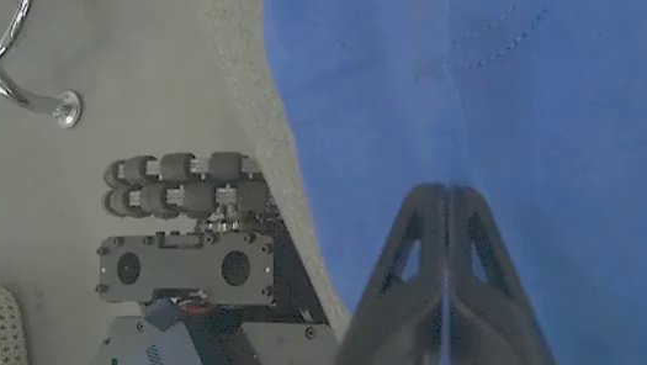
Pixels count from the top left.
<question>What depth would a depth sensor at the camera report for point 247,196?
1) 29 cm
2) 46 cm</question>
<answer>2</answer>
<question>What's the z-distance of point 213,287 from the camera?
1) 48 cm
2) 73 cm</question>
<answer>1</answer>
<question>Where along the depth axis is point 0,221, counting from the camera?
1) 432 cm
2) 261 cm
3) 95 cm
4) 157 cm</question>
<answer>3</answer>
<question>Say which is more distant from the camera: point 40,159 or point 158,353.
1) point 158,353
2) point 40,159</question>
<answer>2</answer>
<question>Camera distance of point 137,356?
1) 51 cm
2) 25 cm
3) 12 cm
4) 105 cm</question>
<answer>1</answer>
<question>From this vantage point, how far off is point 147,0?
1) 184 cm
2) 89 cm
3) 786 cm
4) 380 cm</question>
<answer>2</answer>
